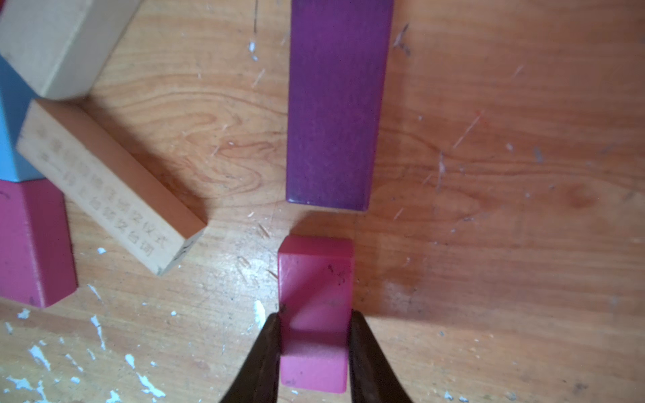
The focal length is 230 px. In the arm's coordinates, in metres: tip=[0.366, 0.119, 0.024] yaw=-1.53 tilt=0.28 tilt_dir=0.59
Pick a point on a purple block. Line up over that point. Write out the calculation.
Purple block: pixel (339, 30)
Spot straight below the gripper: (317, 325)
Error right in the picture ~ 0.007 m
Error up in the picture ~ 0.100 m
Picture right, in the arm's axes = (cos(yaw), sin(yaw)) = (cos(-1.53), sin(-1.53)) = (0.041, -0.999)
Picture up, in the arm's axes = (-sin(yaw), cos(yaw)) = (0.999, 0.041)
Move = error right * picture right + error up * picture up = 0.007 * (0.041, -0.999) + 0.100 * (0.999, 0.041) = (0.100, -0.003) m
New position = tip + move = (0.366, 0.119) + (0.100, -0.003) = (0.466, 0.116) m
Length of the move = sqrt(0.100**2 + (-0.003)**2) = 0.100 m
Lined up to begin with (within 0.02 m)? 0.100 >= 0.02, so no
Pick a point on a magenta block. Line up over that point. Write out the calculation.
Magenta block: pixel (314, 261)
Spot straight below the gripper: (317, 325)
Error right in the picture ~ -0.001 m
Error up in the picture ~ 0.031 m
Picture right, in the arm's axes = (cos(yaw), sin(yaw)) = (cos(-1.53), sin(-1.53)) = (0.041, -0.999)
Picture up, in the arm's axes = (-sin(yaw), cos(yaw)) = (0.999, 0.041)
Move = error right * picture right + error up * picture up = -0.001 * (0.041, -0.999) + 0.031 * (0.999, 0.041) = (0.031, 0.002) m
New position = tip + move = (0.366, 0.119) + (0.031, 0.002) = (0.397, 0.121) m
Length of the move = sqrt(0.031**2 + 0.002**2) = 0.031 m
Lined up to begin with (within 0.02 m)? 0.031 >= 0.02, so no
